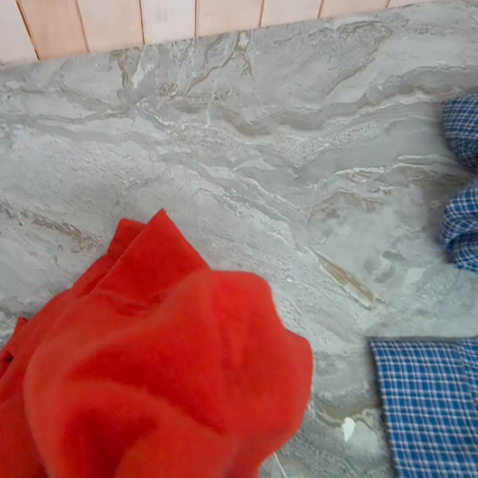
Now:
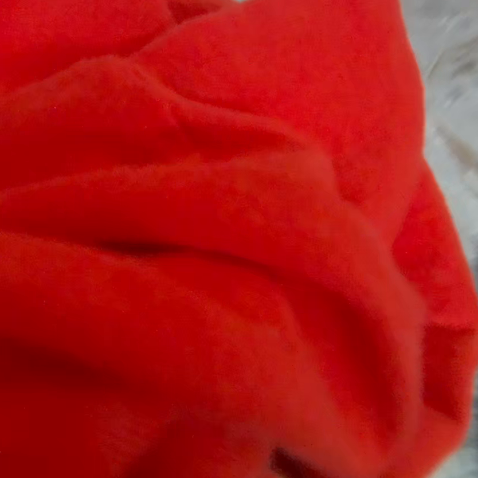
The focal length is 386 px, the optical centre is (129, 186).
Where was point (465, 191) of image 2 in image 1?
[347, 298]
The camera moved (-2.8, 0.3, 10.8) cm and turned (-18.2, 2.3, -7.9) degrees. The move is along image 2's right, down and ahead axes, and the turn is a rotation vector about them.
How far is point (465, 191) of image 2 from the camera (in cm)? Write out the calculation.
In image 1: (347, 298)
Lens distortion: small, but non-square pixels can throw off triangulation
Depth ≈ 19.5 cm
